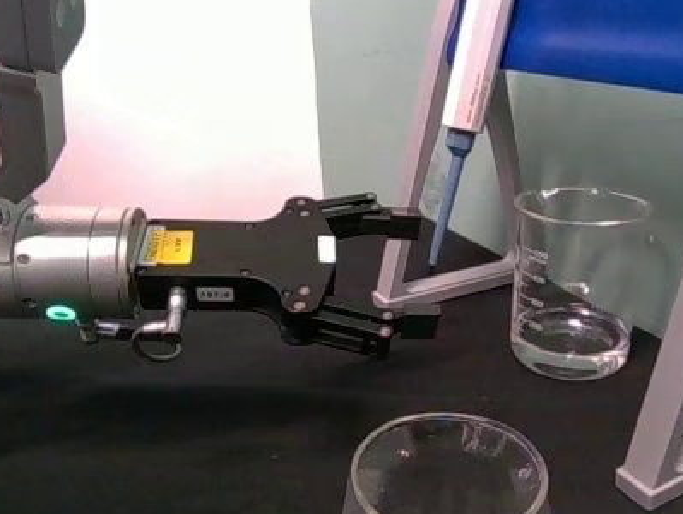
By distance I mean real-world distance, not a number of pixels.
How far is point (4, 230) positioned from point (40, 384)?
20.9 cm

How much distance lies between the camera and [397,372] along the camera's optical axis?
481 millimetres

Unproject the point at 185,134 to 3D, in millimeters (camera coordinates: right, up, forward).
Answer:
(-229, 181, 1041)

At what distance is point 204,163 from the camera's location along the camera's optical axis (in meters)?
1.07

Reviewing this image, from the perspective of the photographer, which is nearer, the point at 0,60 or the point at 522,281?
the point at 0,60

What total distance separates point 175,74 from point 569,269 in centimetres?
74.5

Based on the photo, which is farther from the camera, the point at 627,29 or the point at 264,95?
the point at 264,95

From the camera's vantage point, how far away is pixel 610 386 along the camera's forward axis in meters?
0.45

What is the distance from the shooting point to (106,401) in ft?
1.53

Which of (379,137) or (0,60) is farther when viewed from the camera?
(379,137)

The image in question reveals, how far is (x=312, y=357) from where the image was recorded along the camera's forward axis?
1.670 ft

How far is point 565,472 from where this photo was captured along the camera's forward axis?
367 millimetres

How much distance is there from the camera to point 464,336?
0.53 metres

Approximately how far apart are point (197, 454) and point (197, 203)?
720 mm

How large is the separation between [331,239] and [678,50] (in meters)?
0.21

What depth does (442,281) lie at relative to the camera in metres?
0.60

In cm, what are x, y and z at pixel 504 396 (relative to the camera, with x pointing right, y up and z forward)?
(11.0, -9.4, 44.4)

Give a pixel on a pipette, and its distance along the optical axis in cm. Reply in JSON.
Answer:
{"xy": [473, 62], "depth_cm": 45.5}
